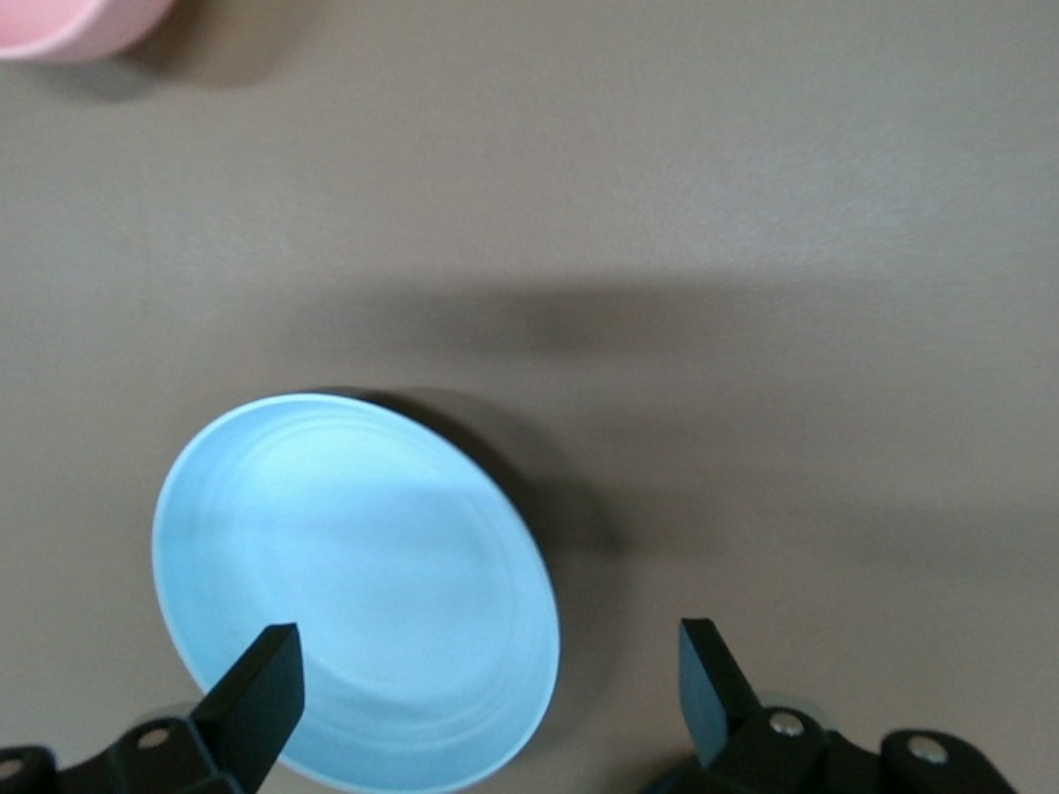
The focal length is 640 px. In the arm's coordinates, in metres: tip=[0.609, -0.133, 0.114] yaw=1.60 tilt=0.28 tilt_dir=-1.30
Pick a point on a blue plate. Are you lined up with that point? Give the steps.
Blue plate: pixel (318, 511)
Spot straight below the gripper: (578, 491)
Offset right in the picture ≈ -0.124 m
Offset up in the picture ≈ -0.017 m
Picture right, in the arm's axes = (cos(yaw), sin(yaw)) = (cos(1.60), sin(1.60)) = (-0.029, 1.000)
Picture up, in the arm's axes = (-sin(yaw), cos(yaw)) = (-1.000, -0.029)
Move = offset right × picture right + offset up × picture up = -0.124 × (-0.029, 1.000) + (-0.017) × (-1.000, -0.029) = (0.021, -0.124) m
Target = tip + move = (0.609, -0.133) + (0.021, -0.124) = (0.630, -0.257) m
Distance to move = √(0.021² + (-0.124)²) = 0.126 m
Lined up (within 0.02 m)? 0.126 ≥ 0.02, so no
